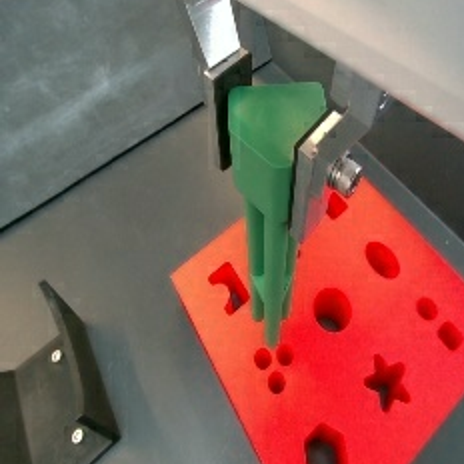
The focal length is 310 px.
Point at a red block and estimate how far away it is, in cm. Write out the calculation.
Position in the image: (381, 341)
Opposite edges: (240, 421), (426, 242)
Apparent span = sqrt((426 - 240)**2 + (421 - 242)**2) = 258 px
Actual span ~ 22.7 cm
Distance = focal length * actual span / apparent span = 310 * 22.7 / 258 = 27.3 cm
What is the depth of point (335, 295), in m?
0.31
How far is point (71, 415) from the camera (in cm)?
31.0
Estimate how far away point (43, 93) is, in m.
0.44
